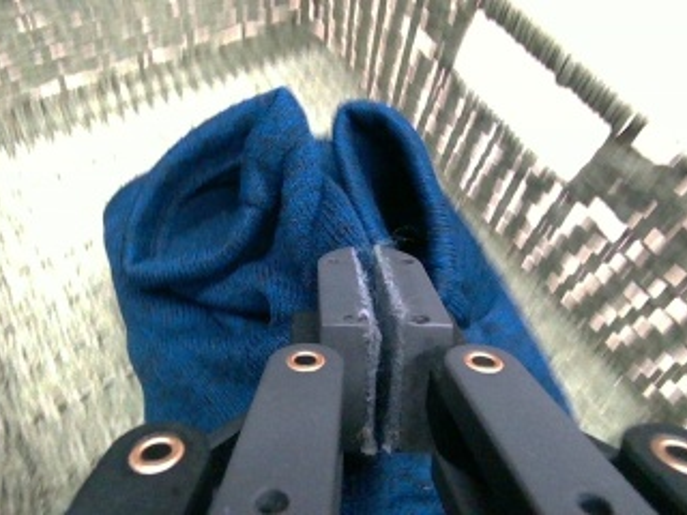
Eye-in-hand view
<question>what is distance of the surface at [67, 192] to the camera
a. 249 millimetres
b. 139 millimetres</question>
<answer>a.</answer>
<question>how far apart the surface at [44, 33] and the surface at [33, 247]
a. 173 millimetres
b. 121 millimetres</question>
<answer>b.</answer>
<question>I'd like to know which is nearer the camera: the surface at [464, 383] or the surface at [44, 33].
a. the surface at [44, 33]
b. the surface at [464, 383]</question>
<answer>b.</answer>
